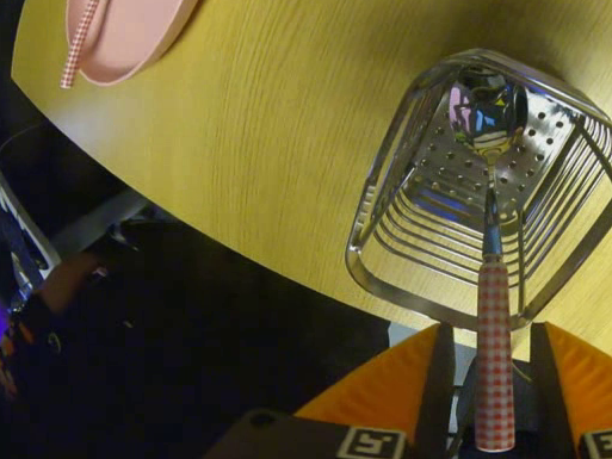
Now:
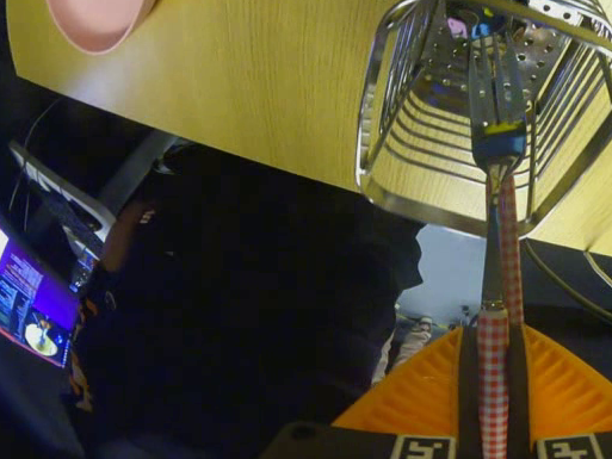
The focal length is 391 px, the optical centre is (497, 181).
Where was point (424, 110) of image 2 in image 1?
[412, 210]
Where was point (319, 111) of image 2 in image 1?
[297, 201]
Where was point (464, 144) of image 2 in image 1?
[441, 253]
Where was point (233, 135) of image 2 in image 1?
[204, 211]
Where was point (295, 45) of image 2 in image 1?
[288, 128]
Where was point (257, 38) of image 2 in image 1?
[252, 113]
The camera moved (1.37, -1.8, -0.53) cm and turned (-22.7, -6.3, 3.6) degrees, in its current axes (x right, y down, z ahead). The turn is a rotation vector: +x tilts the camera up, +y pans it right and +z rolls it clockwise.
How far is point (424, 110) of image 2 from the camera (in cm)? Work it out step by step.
Same point in image 1: (412, 210)
Lens distortion: too large to triangulate
Depth ≈ 23.2 cm
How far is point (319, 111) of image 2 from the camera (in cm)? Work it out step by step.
Same point in image 1: (297, 201)
Lens distortion: too large to triangulate
Depth ≈ 24.8 cm
